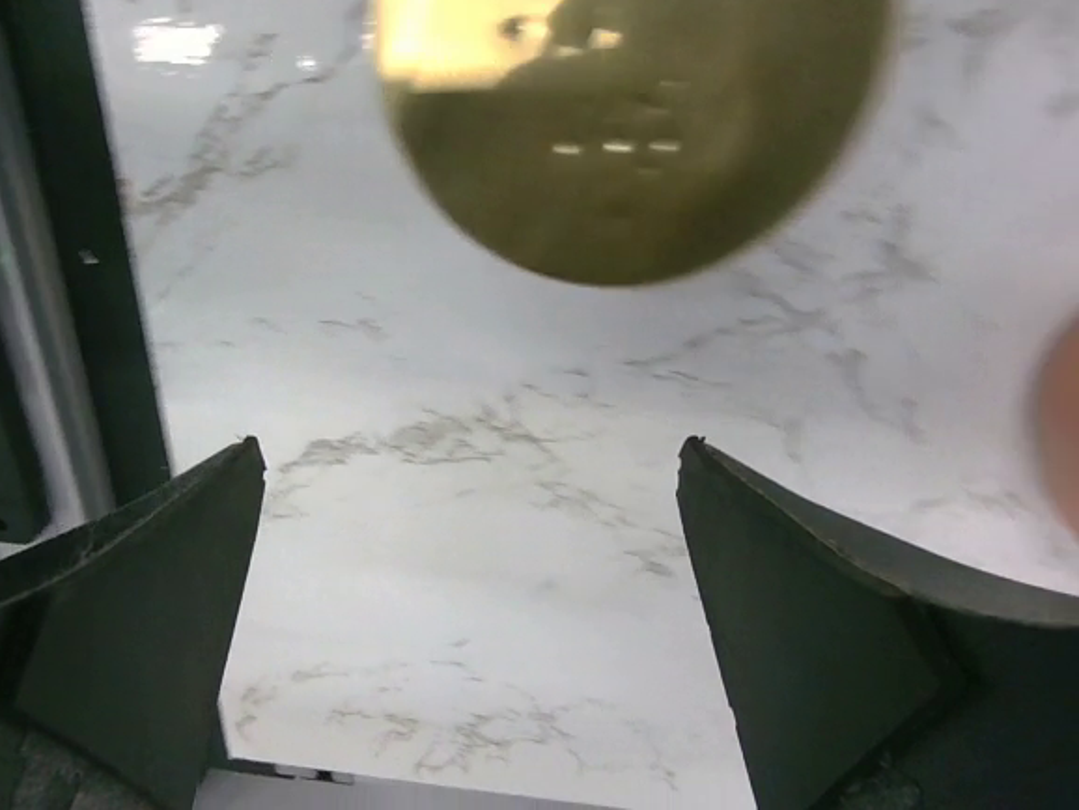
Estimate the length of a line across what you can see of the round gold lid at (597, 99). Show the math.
Real size ~ 7.7 cm
Edges: (385, 99), (865, 99)
Apparent size = 865 - 385 = 480 px
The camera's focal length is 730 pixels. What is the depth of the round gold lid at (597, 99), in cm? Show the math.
Depth = focal length * real size / apparent size = 730 * 7.7 / 480 = 11.7 cm
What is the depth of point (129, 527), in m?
0.100
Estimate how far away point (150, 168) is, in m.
0.203
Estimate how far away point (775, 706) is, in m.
0.102
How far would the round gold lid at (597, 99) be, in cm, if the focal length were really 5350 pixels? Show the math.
Depth = focal length * real size / apparent size = 5350 * 7.7 / 480 = 85.8 cm
